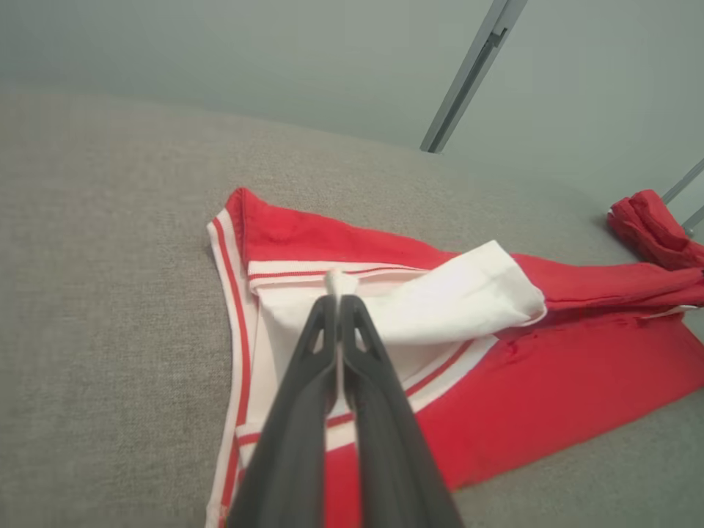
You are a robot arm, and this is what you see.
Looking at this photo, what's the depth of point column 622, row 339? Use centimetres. Relative to the camera, point column 622, row 339 sits at a depth of 29.5 centimetres.
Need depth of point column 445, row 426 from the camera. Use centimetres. The camera is separated from point column 445, row 426 by 18.7 centimetres.
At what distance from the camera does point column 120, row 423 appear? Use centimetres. The estimated depth of point column 120, row 423 from the camera is 14.0 centimetres.
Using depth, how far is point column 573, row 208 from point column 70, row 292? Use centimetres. Taking depth into account, point column 573, row 208 and point column 70, row 292 are 55.9 centimetres apart.
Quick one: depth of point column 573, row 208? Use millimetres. The depth of point column 573, row 208 is 501 millimetres.
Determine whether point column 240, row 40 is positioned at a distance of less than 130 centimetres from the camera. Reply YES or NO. YES
